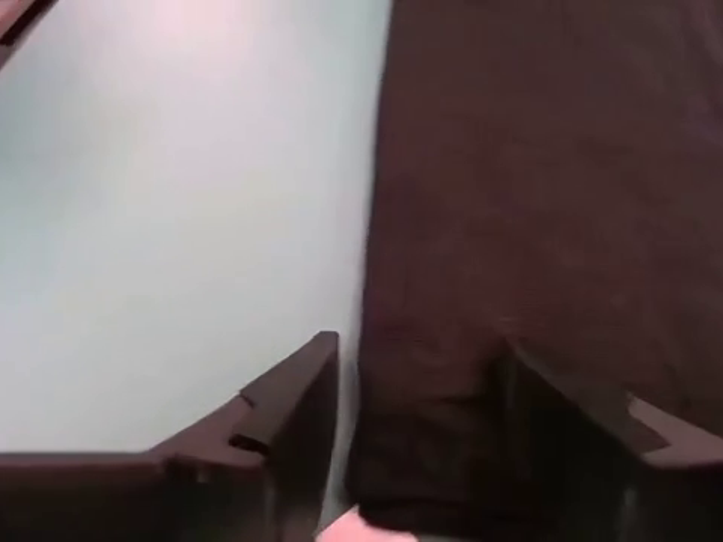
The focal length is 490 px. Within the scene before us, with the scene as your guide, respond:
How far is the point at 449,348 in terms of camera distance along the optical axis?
0.106m

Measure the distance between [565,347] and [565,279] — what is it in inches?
0.67

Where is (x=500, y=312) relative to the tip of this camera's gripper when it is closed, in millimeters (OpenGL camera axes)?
(19, 10, -2)

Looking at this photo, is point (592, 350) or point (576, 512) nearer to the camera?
point (576, 512)

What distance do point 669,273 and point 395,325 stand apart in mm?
69

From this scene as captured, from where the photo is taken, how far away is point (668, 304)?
0.369 ft

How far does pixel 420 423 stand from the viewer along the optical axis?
0.097 metres

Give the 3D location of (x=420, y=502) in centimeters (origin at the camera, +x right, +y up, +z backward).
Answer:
(1.1, -4.4, -9.1)

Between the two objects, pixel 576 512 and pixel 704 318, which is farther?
pixel 704 318

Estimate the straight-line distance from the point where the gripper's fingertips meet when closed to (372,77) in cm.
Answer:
8.4

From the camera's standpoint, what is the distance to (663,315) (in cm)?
11.1

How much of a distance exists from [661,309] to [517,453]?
0.168ft

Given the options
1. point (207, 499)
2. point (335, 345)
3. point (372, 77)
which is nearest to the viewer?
point (207, 499)

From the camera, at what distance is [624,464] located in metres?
0.061

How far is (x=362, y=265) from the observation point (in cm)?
11.6

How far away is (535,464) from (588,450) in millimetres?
20

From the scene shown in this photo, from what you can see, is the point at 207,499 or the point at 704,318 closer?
the point at 207,499

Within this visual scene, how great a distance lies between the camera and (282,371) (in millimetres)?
84

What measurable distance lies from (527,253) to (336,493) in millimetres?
70

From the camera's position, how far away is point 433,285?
0.113m

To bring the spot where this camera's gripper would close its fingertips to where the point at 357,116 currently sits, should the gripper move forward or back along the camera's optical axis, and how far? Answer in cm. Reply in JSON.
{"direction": "forward", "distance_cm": 2.8}

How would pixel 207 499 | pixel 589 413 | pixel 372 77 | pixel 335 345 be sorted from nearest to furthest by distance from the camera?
pixel 207 499
pixel 589 413
pixel 335 345
pixel 372 77

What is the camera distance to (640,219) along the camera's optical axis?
0.124 m

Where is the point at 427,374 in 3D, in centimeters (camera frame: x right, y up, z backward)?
(1.4, -2.2, -10.2)

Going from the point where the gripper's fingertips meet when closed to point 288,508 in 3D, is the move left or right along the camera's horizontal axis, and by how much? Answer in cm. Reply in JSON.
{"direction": "left", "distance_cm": 2.3}

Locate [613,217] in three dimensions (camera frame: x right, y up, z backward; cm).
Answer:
(6.5, 1.4, -12.4)
